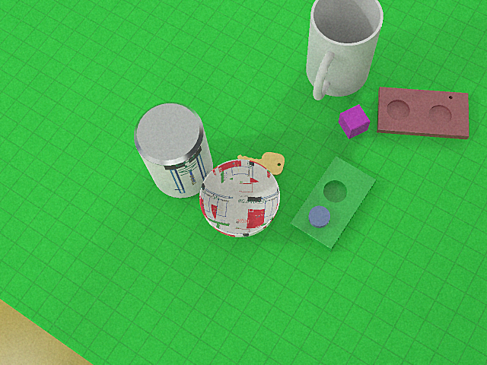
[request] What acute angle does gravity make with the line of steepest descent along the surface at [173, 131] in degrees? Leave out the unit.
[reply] 90
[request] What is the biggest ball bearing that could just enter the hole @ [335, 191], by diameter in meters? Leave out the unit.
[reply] 0.03
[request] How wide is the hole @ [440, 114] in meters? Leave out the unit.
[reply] 0.03
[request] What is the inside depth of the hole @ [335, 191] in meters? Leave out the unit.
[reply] 0.01
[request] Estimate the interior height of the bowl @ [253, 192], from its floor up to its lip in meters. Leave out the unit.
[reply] 0.04
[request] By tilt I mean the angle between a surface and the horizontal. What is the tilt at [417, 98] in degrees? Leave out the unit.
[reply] 0
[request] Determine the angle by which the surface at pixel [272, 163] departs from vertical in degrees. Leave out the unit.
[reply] 90
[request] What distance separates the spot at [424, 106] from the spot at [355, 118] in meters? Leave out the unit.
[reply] 0.09
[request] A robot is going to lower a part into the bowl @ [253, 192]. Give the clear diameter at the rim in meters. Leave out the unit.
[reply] 0.09
